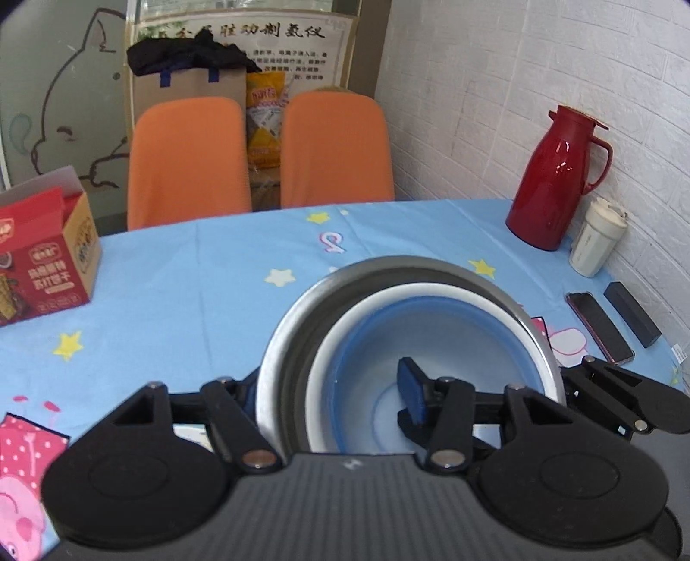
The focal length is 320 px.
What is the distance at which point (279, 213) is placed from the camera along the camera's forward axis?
1.684 ft

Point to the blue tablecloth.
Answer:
(194, 281)

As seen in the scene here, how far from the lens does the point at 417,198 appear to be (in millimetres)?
1123

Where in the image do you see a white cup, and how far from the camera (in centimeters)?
[597, 241], 46.7 centimeters

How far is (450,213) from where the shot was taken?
606 millimetres

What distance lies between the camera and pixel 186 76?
784 millimetres

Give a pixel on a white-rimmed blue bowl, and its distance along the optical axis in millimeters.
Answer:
[370, 340], 139 millimeters

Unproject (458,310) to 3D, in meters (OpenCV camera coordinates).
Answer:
(0.048, 0.011, 0.148)

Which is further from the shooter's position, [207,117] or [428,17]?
[428,17]

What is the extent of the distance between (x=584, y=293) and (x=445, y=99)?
735 millimetres

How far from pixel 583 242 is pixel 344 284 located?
0.570m

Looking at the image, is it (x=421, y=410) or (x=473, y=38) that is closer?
(x=421, y=410)

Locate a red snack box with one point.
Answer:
[43, 258]

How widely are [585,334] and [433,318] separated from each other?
39.2 cm

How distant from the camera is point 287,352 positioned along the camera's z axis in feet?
0.393

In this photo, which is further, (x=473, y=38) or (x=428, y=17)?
(x=428, y=17)

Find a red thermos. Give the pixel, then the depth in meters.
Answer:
[556, 181], 0.493 meters

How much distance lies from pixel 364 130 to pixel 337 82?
0.474 metres

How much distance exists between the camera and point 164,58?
0.711 m

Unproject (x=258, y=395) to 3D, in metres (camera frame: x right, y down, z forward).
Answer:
(-0.035, 0.038, 0.106)

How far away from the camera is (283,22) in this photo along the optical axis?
2.970 ft

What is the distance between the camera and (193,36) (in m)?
0.792

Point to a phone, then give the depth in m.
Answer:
(599, 327), 0.396 m
